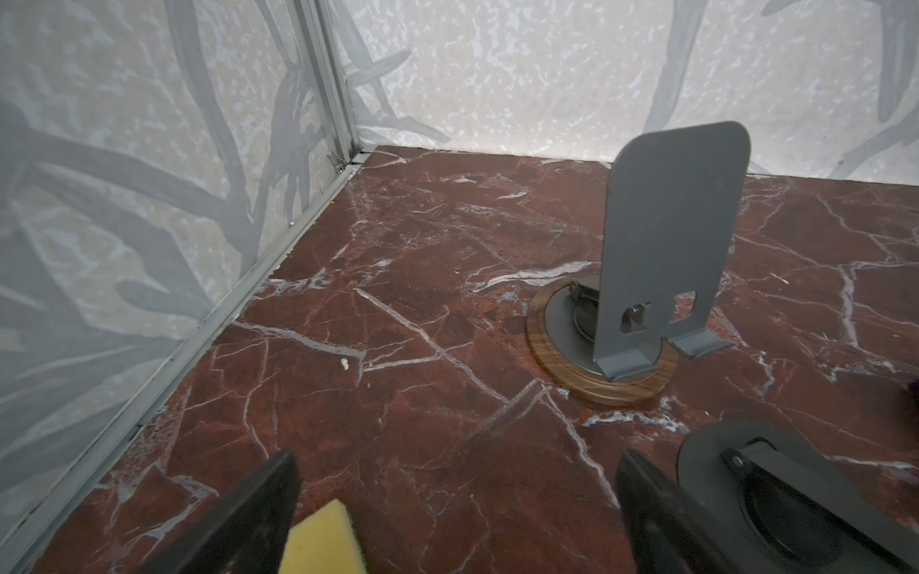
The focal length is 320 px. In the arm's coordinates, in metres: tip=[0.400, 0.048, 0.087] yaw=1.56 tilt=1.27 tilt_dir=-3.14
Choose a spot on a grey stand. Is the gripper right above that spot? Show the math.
Grey stand: at (678, 172)
Where the gripper would land: (463, 534)
Gap right in the picture ≈ 0.093 m
Gap up in the picture ≈ 0.091 m
Picture right, in the arm's axes = (cos(yaw), sin(yaw)) = (cos(1.56), sin(1.56)) = (0.011, 1.000)
Picture up, in the arm's axes = (-sin(yaw), cos(yaw)) = (-1.000, 0.011)
Move = gap right × picture right + gap up × picture up = 0.093 × (0.011, 1.000) + 0.091 × (-1.000, 0.011) = (-0.090, 0.094) m
Goal = tip + move = (0.400, 0.048) + (-0.090, 0.094) = (0.310, 0.142) m
Distance to move = √((-0.090)² + 0.094²) = 0.130 m
Lined up (within 0.02 m)? 0.130 ≥ 0.02, so no
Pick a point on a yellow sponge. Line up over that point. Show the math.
Yellow sponge: at (323, 548)
Where the gripper would land: (463, 534)
Gap right in the picture ≈ -0.056 m
Gap up in the picture ≈ -0.007 m
Picture right, in the arm's axes = (cos(yaw), sin(yaw)) = (cos(1.56), sin(1.56)) = (0.011, 1.000)
Picture up, in the arm's axes = (-sin(yaw), cos(yaw)) = (-1.000, 0.011)
Move = gap right × picture right + gap up × picture up = -0.056 × (0.011, 1.000) + (-0.007) × (-1.000, 0.011) = (0.006, -0.056) m
Goal = tip + move = (0.400, 0.048) + (0.006, -0.056) = (0.406, -0.008) m
Distance to move = √(0.006² + (-0.056)²) = 0.056 m
Lined up to begin with (within 0.02 m)? 0.056 ≥ 0.02, so no
